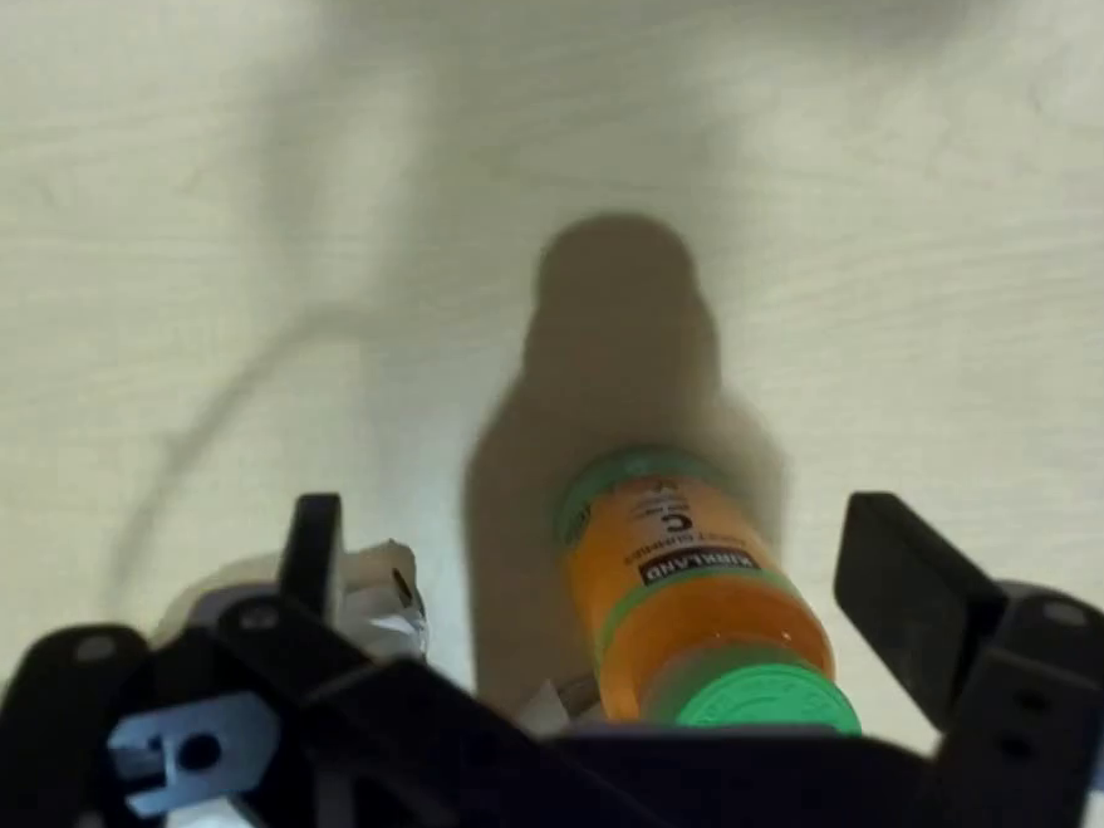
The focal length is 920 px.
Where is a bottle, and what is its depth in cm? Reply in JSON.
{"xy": [712, 652], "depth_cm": 33.8}
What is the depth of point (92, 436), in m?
0.482
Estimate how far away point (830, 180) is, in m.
0.433
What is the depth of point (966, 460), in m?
0.477
